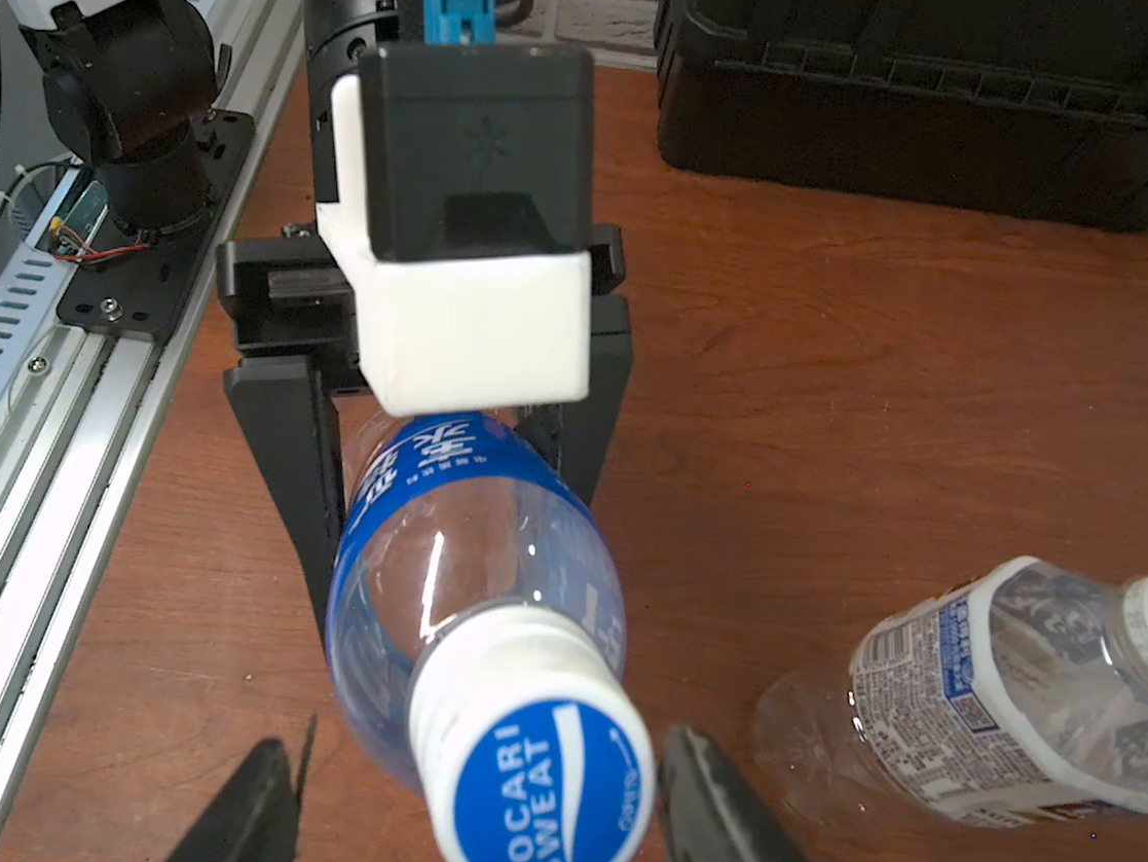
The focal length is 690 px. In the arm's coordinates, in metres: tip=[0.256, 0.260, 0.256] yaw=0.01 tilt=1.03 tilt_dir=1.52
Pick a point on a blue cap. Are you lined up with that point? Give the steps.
Blue cap: at (543, 803)
Going straight down, the gripper lands at: (490, 779)
Offset right in the image ~ 0.004 m
Offset up in the image ~ -0.004 m
Image right, in the arm's axes = (cos(yaw), sin(yaw)) = (cos(0.01), sin(0.01)) = (1.000, 0.010)
Image up, in the arm's axes = (-sin(yaw), cos(yaw)) = (-0.010, 1.000)
Move = offset right * image right + offset up * image up = 0.004 * (1.000, 0.010) + (-0.004) * (-0.010, 1.000) = (0.004, -0.004) m
Target = tip + move = (0.256, 0.260) + (0.004, -0.004) = (0.260, 0.256) m
Length of the move = sqrt(0.004**2 + (-0.004)**2) = 0.006 m
Lined up (within 0.02 m)? 0.006 < 0.02, so yes
